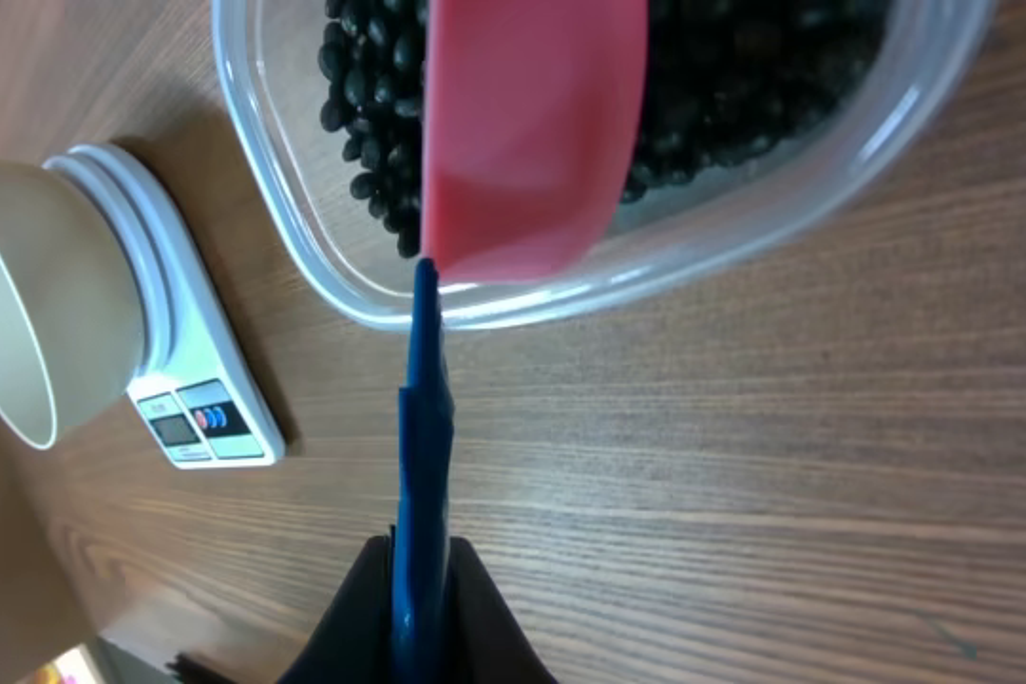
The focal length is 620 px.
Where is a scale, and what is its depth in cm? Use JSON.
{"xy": [194, 396], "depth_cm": 38.6}
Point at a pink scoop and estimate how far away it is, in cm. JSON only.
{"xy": [536, 59], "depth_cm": 11.3}
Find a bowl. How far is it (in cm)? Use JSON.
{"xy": [25, 266], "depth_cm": 28.1}
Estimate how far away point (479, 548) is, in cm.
29.7
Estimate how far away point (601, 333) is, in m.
0.213
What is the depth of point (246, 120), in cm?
17.8
